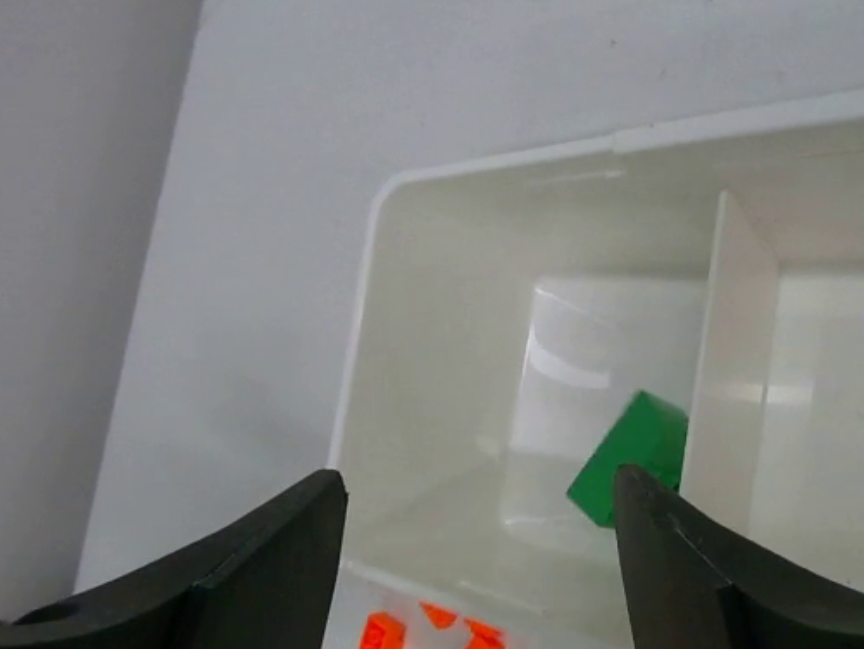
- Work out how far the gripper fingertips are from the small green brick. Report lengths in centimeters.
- About 10.3 cm.
